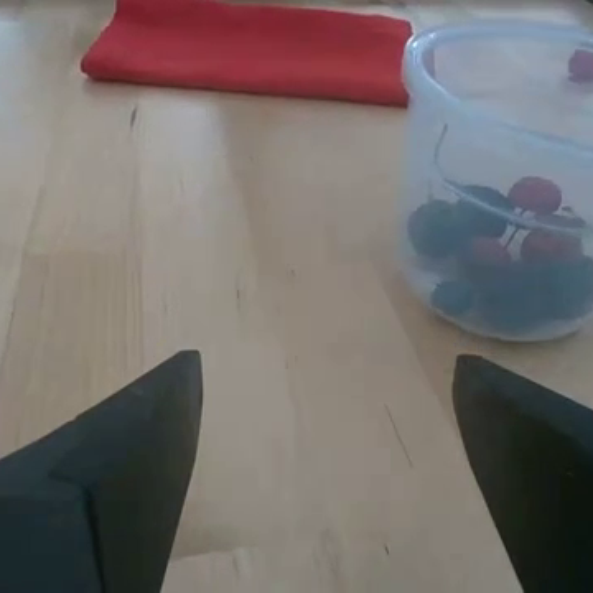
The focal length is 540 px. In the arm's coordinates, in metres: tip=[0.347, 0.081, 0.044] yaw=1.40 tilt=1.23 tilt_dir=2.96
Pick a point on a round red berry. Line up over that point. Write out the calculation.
Round red berry: at (587, 66)
Where the gripper would land: (320, 529)
Gap right in the picture: about 0.106 m
Gap up in the picture: about 0.145 m
Picture right, in the arm's axes = (cos(yaw), sin(yaw)) = (cos(1.40), sin(1.40)) = (0.170, 0.985)
Picture up, in the arm's axes = (-sin(yaw), cos(yaw)) = (-0.985, 0.170)
Move = gap right * picture right + gap up * picture up = 0.106 * (0.170, 0.985) + 0.145 * (-0.985, 0.170) = (-0.125, 0.129) m
Goal = tip + move = (0.347, 0.081) + (-0.125, 0.129) = (0.222, 0.210) m
Distance to move = sqrt((-0.125)^2 + 0.129^2) = 0.180 m
Lined up before moving (within 0.02 m)? 0.180 >= 0.02, so no
